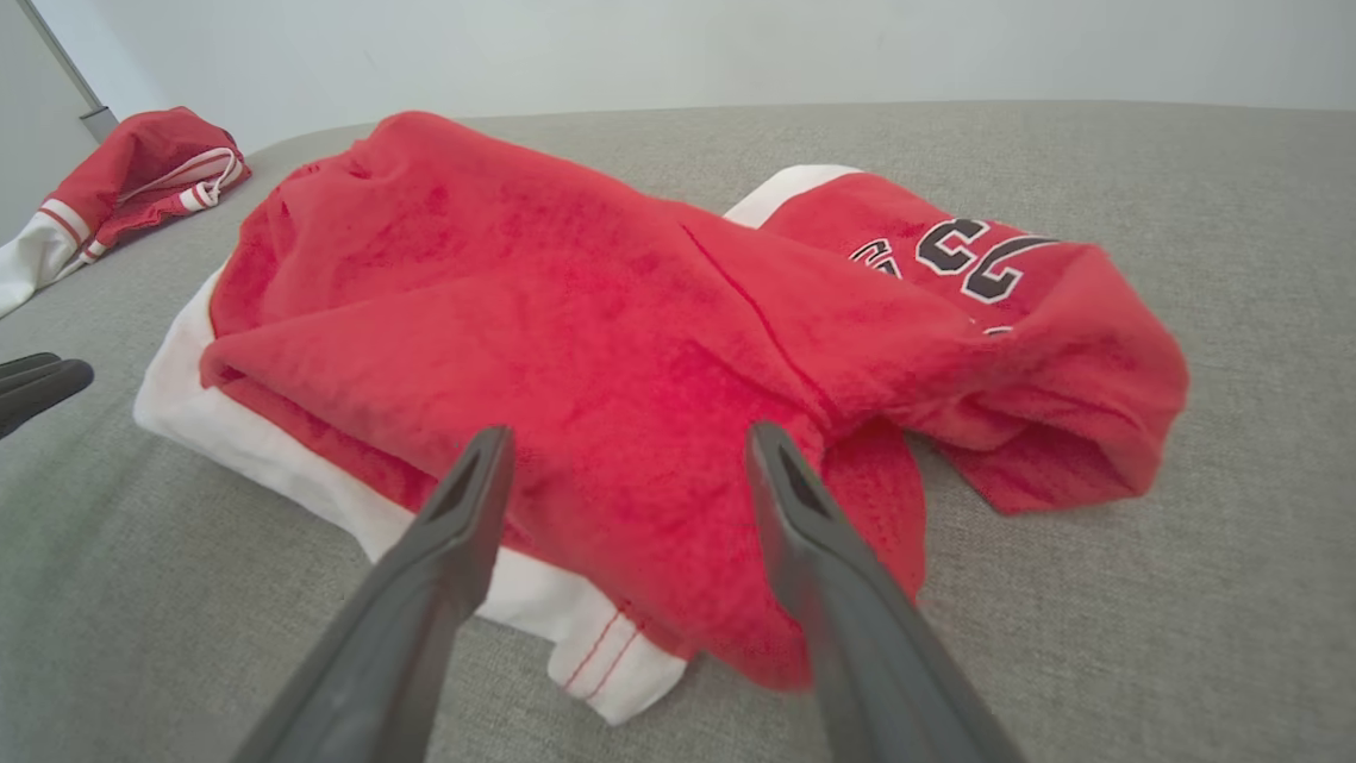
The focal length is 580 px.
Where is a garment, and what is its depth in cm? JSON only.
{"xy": [602, 335], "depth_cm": 15.0}
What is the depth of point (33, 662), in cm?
17.8
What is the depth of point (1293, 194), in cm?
19.1
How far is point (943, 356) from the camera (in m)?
0.118
